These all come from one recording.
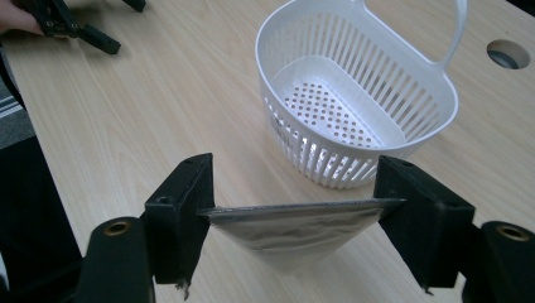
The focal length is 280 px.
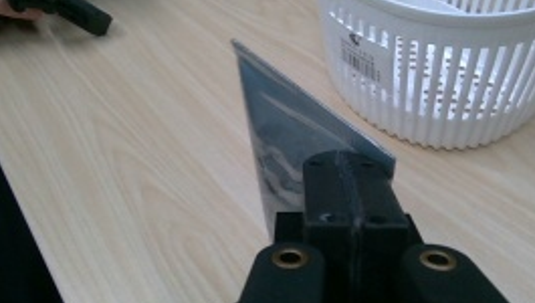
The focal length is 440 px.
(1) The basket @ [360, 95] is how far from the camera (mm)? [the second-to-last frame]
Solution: 285 millimeters
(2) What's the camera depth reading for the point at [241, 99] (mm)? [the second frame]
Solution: 323 millimeters
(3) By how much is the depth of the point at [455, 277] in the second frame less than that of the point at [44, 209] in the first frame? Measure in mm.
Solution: 276 millimeters
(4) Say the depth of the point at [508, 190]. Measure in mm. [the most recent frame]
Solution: 240 millimeters
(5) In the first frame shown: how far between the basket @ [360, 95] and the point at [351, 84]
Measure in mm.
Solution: 15 millimeters
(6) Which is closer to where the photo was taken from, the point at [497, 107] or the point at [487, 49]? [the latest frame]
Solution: the point at [487, 49]
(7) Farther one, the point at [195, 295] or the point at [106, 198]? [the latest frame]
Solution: the point at [106, 198]
